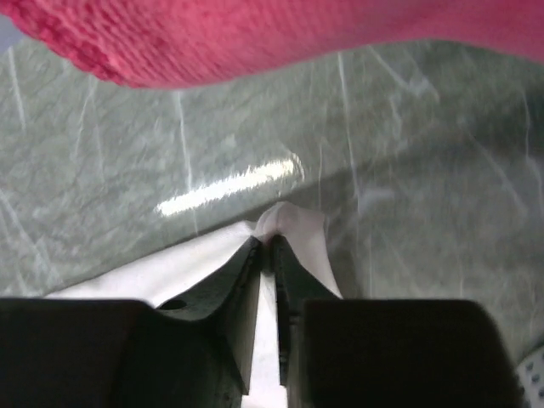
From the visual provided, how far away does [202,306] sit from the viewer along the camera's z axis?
0.241ft

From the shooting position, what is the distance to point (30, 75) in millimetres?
259

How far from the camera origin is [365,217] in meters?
0.210

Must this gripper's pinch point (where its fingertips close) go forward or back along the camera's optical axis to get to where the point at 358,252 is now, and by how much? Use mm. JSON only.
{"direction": "forward", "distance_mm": 67}

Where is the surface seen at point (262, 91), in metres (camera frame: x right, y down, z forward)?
(-0.011, -0.071, 0.212)

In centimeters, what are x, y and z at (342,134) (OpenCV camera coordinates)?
(3.9, -4.1, 20.4)

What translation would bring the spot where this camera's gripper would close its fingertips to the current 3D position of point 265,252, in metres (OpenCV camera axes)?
(-0.001, 0.004, 0.001)

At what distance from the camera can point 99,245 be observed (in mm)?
275

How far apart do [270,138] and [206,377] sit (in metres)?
0.172

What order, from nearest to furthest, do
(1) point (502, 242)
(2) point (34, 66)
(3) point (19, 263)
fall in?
(1) point (502, 242)
(2) point (34, 66)
(3) point (19, 263)

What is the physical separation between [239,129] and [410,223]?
0.406ft

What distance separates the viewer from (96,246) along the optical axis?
27.6 cm

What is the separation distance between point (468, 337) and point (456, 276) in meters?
0.196

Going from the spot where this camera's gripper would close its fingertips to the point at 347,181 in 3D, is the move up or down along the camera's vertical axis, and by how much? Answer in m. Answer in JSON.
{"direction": "up", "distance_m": 0.032}

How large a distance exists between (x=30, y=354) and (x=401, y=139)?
0.645 ft

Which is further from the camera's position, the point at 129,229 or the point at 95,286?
the point at 95,286

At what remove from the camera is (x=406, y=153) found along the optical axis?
196 millimetres

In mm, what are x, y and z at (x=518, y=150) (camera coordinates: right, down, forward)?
(131, -29, 180)

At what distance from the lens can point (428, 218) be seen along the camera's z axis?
0.657 ft

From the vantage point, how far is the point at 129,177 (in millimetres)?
253

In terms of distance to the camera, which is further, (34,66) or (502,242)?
(34,66)

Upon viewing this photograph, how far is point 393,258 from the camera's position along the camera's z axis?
0.692 ft

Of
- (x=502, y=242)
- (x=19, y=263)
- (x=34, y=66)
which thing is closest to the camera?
(x=502, y=242)

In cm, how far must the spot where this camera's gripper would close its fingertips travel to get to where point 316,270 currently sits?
8.1

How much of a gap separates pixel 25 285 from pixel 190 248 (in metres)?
0.187

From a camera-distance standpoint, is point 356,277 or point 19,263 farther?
point 19,263

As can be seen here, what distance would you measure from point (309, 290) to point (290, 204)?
134mm
